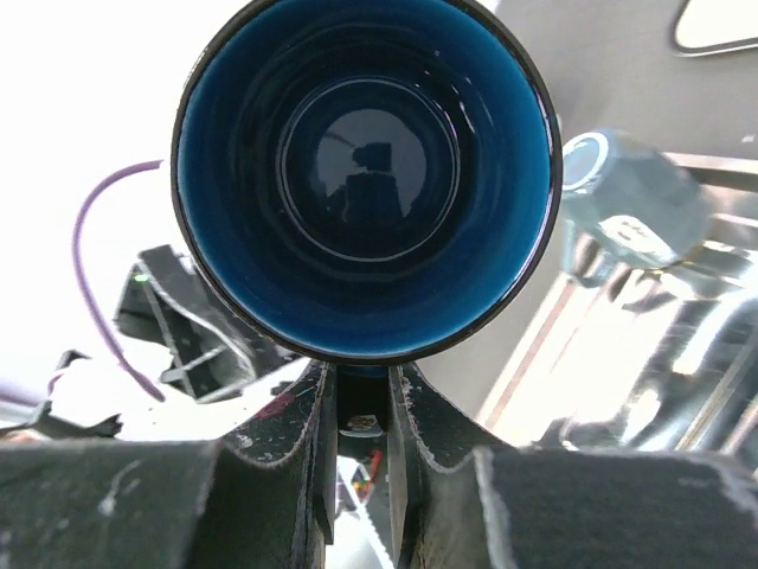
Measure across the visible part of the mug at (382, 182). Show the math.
Physical span: about 8.8 cm
Endpoints: (172, 182), (559, 182)
Apparent span = 559 - 172 = 387 px
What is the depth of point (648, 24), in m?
0.487
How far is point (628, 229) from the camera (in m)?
0.347
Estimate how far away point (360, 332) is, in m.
0.130
